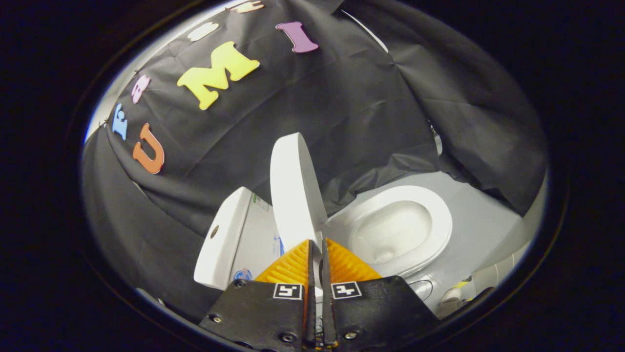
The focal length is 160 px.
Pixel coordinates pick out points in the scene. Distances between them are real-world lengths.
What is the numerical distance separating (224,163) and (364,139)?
36.02 inches

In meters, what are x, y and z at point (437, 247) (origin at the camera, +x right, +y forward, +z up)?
(0.316, 0.278, -0.208)

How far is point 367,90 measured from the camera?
78.0cm

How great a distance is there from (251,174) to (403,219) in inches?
33.76

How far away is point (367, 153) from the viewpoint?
3.545 feet

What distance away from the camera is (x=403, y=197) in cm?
47.8

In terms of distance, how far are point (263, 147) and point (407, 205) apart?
79.3cm

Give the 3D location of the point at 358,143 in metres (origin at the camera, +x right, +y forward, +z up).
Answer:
(0.284, 1.033, 0.279)

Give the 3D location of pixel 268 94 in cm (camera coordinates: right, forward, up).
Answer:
(-25.5, 69.4, 51.0)

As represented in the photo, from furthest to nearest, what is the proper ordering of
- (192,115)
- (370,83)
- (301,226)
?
(370,83), (192,115), (301,226)

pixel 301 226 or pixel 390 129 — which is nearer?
pixel 301 226

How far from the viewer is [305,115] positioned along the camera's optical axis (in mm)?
837

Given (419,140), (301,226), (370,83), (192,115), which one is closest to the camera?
(301,226)

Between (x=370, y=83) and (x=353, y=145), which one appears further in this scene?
(x=353, y=145)

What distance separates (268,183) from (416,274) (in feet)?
3.430

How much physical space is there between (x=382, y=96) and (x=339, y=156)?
1.829 ft

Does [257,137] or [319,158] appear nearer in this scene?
[257,137]

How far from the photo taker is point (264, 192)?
3.355 feet

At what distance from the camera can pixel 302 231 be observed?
0.142m

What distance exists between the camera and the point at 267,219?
0.456 meters

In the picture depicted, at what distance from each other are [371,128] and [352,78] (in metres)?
0.408

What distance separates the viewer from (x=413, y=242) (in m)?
0.447

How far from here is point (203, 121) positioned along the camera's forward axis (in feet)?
2.083
